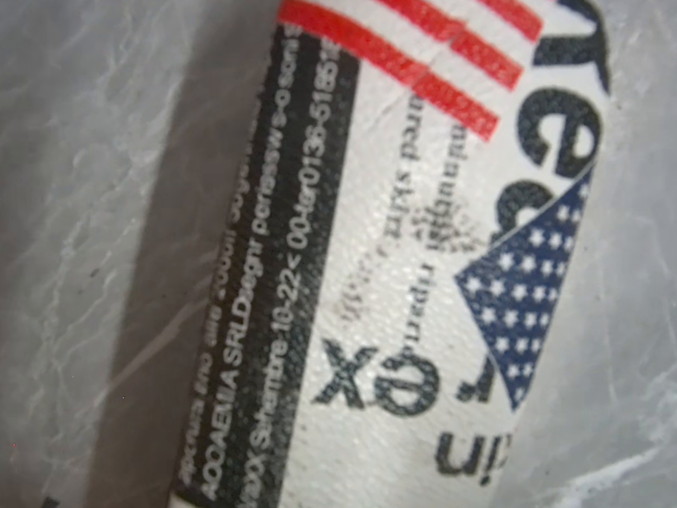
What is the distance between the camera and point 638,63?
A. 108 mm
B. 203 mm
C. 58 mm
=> A. 108 mm
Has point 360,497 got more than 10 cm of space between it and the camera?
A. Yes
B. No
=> B. No
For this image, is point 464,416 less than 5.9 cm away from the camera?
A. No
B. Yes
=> A. No
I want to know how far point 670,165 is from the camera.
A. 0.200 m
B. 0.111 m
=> B. 0.111 m
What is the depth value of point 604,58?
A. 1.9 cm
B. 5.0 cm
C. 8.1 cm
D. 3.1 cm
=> C. 8.1 cm
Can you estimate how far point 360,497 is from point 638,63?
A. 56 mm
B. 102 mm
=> B. 102 mm
